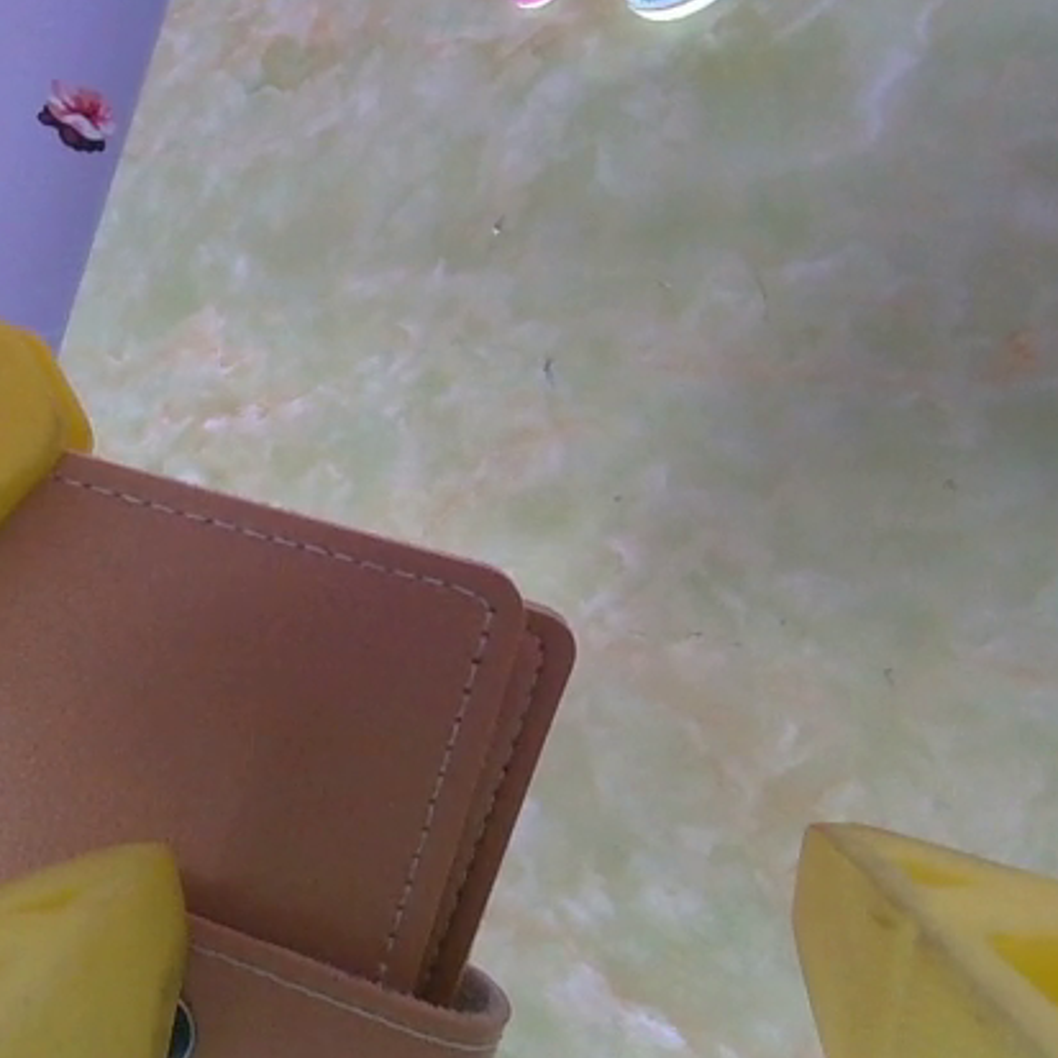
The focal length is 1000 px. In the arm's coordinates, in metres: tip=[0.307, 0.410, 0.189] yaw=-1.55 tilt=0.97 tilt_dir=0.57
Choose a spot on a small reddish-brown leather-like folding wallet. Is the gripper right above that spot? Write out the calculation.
Small reddish-brown leather-like folding wallet: at (311, 705)
Going straight down, the gripper lands at: (487, 881)
Error right in the image ≈ -0.010 m
Error up in the image ≈ 0.015 m
Image right, in the arm's axes = (cos(yaw), sin(yaw)) = (cos(-1.55), sin(-1.55)) = (0.021, -1.000)
Image up, in the arm's axes = (-sin(yaw), cos(yaw)) = (1.000, 0.021)
Move = error right × image right + error up × image up = -0.010 × (0.021, -1.000) + 0.015 × (1.000, 0.021) = (0.015, 0.010) m
Goal = tip + move = (0.307, 0.410) + (0.015, 0.010) = (0.322, 0.420) m
Distance to move = √(0.015² + 0.010²) = 0.018 m
Lined up (within 0.02 m)? 0.018 < 0.02, so yes
